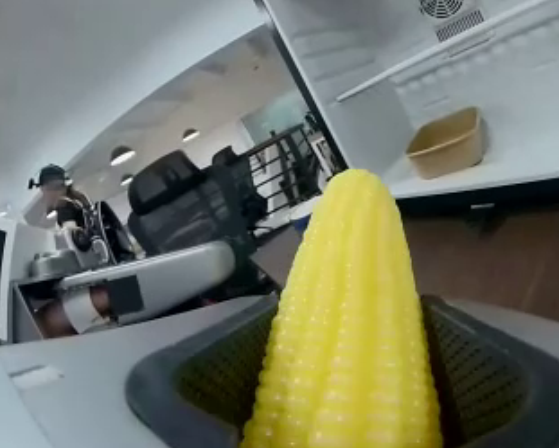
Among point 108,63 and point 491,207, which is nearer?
point 491,207

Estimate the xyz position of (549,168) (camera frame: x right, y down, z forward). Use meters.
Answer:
(0.291, -0.045, 0.200)

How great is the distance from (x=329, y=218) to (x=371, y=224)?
1.7 centimetres

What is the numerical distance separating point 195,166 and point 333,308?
3.858ft

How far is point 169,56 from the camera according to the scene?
294.2cm

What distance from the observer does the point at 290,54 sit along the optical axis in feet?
1.261

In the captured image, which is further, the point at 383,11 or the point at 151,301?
the point at 383,11

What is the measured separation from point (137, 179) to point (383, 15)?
3.840 ft

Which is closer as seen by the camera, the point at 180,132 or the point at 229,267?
the point at 229,267

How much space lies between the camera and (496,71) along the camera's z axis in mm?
307

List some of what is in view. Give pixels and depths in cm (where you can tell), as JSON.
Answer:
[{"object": "yellow corn cob", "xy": [337, 376], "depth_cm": 7.3}, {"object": "tan tray", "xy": [446, 141]}, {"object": "small white fridge", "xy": [496, 36], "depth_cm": 27.2}]

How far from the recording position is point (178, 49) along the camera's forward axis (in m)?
2.894

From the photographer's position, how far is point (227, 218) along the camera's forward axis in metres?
1.228

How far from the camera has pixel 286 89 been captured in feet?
12.978

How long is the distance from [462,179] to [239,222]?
1.018 m

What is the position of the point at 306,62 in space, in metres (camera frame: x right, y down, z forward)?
(0.034, -0.259, 0.388)

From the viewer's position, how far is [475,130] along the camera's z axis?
0.283 metres

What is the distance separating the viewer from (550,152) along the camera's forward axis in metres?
0.211
